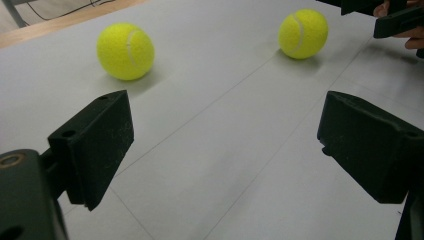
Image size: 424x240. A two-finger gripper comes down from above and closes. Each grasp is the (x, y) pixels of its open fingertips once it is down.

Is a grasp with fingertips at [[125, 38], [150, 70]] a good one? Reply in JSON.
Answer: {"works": true}

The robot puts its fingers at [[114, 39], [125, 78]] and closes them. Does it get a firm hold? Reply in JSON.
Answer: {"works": true}

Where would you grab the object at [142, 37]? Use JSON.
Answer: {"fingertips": [[89, 60], [162, 49]]}

